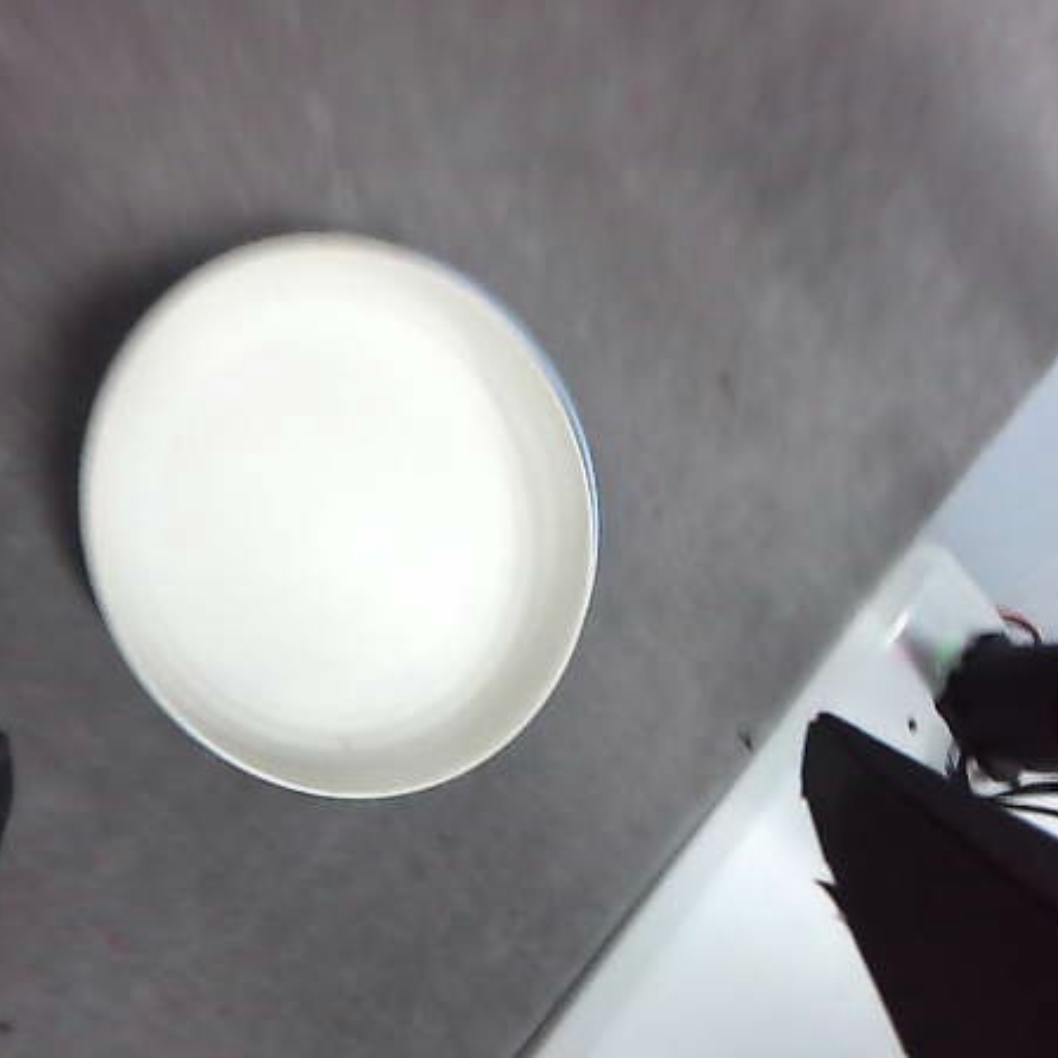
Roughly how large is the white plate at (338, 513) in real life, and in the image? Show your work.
True size ≈ 20.5 cm
Edges: (263, 776), (412, 254)
Apparent size = sqrt((412 - 263)^2 + (776 - 254)^2) = 543 px
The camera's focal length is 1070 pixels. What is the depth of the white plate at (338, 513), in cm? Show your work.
Depth = focal length * true size / apparent size = 1070 * 20.5 / 543 = 40.4 cm
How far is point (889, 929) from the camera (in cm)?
10.3
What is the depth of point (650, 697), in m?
0.469
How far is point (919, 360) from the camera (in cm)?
55.2
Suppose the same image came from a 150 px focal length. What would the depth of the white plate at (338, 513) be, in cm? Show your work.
Depth = focal length * true size / apparent size = 150 * 20.5 / 543 = 5.7 cm
